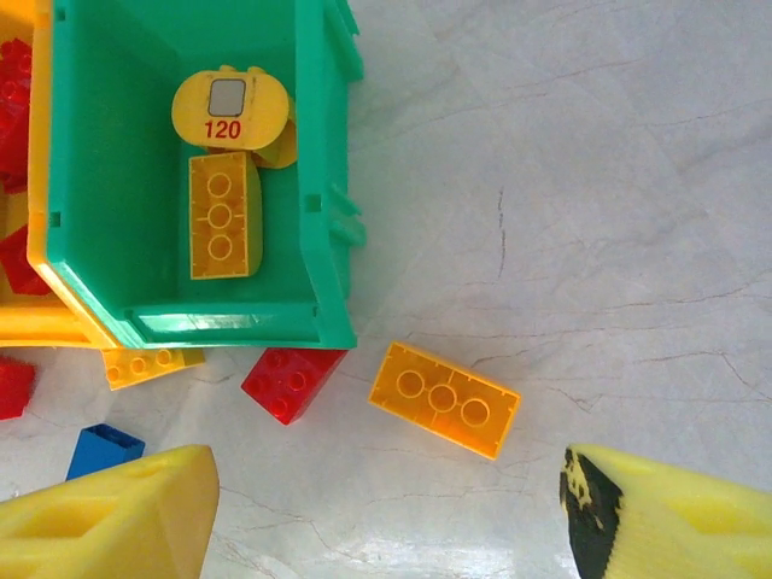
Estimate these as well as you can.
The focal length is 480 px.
Counting the yellow-orange brick at pixel <221, 215> and the loose yellow-orange lego at pixel <445, 399>, how many lie further right in the image than the loose yellow-orange lego at pixel <445, 399>: none or one?
none
Poking the yellow-orange brick at pixel <221, 215> so it drifts away from the loose yellow-orange lego at pixel <445, 399>: right or left side, as the camera sees it?
right
If a waterline drawn on the image rose steadily from its bottom edge, which of the red lego at pixel <293, 380> or the yellow-orange brick at pixel <221, 215> would it reach first?
the red lego
Tap the blue lego at pixel <103, 449> on its side farthest from the red lego at pixel <293, 380>. Does it scoot right or left as the camera sees it?
right
